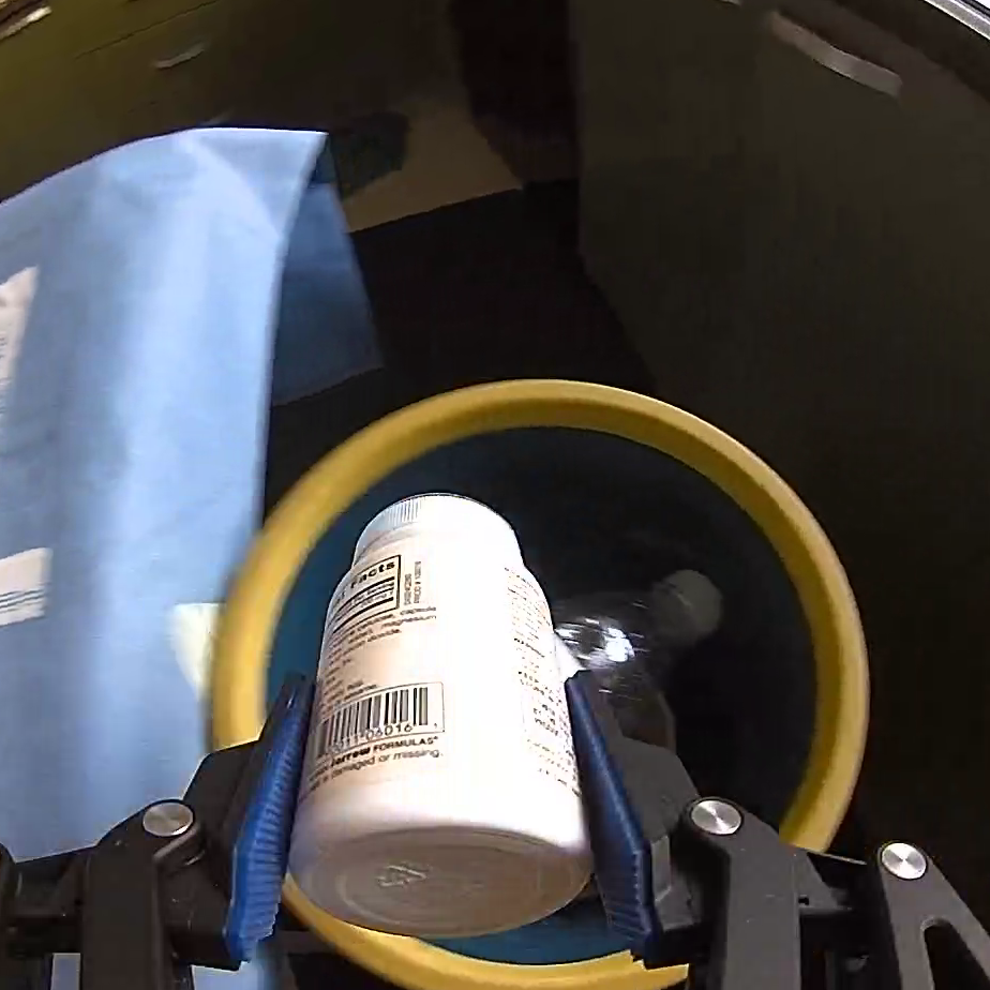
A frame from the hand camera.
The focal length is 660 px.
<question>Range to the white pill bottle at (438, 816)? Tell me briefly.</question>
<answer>Depth: 7.9 cm.</answer>
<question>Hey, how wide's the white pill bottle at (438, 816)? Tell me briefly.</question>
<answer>It's about 4.0 cm across.</answer>
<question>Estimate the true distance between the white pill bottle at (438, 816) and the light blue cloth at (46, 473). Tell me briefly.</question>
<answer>It comes to 22.2 cm.</answer>
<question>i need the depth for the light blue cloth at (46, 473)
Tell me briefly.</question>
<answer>About 22.8 cm.</answer>
